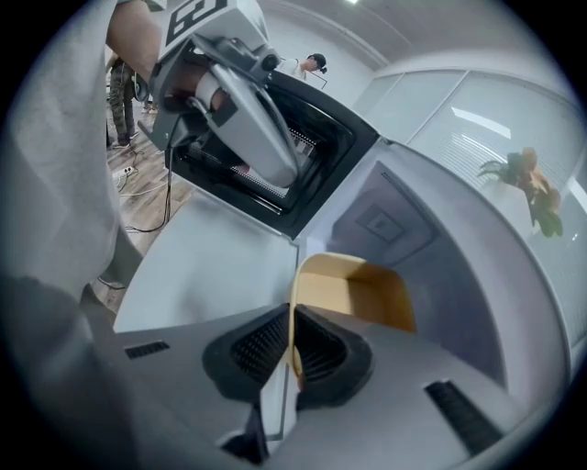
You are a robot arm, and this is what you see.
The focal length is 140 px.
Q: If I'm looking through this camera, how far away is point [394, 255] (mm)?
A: ~307 mm
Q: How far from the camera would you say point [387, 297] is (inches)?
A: ~6.5 in
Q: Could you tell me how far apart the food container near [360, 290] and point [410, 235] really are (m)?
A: ~0.215 m
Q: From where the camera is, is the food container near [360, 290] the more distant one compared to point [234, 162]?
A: yes
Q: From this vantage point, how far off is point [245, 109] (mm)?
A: ~65 mm
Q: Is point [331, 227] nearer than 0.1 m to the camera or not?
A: no
